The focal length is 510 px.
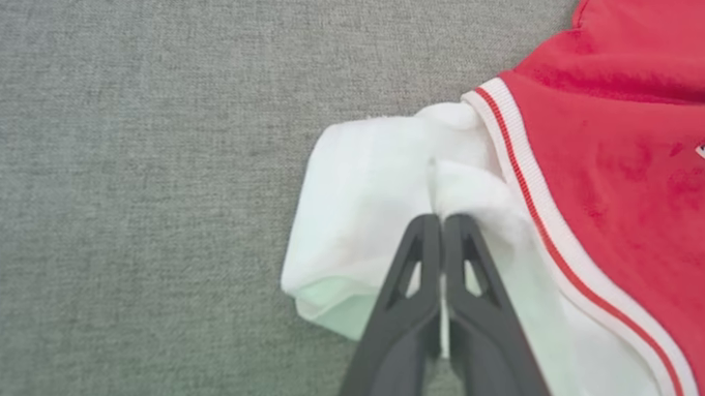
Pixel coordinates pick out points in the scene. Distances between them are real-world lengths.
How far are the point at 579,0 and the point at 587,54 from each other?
38mm

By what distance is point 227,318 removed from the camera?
5.72 inches

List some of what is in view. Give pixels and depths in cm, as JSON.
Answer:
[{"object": "white sleeve", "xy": [370, 190], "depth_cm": 14.2}]

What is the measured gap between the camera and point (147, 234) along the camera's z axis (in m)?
0.15

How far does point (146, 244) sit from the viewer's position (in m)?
0.15

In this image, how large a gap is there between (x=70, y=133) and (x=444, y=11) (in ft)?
0.43

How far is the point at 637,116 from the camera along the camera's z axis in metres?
0.16

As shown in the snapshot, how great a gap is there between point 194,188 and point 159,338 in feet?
0.13

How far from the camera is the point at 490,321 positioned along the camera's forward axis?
7.3 centimetres

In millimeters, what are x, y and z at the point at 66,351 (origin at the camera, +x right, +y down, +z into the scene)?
(-68, 37, 140)

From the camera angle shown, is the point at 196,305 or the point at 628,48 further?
the point at 628,48

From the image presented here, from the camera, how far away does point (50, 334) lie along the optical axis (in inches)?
5.55

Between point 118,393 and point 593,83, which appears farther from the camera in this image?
point 593,83

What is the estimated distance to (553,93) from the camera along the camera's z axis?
0.543 feet

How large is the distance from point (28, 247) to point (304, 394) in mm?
80

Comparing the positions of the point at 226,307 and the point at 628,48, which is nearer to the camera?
the point at 226,307

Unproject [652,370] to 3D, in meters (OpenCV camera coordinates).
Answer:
(0.076, 0.045, 0.122)

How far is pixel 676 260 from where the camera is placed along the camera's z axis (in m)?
0.15
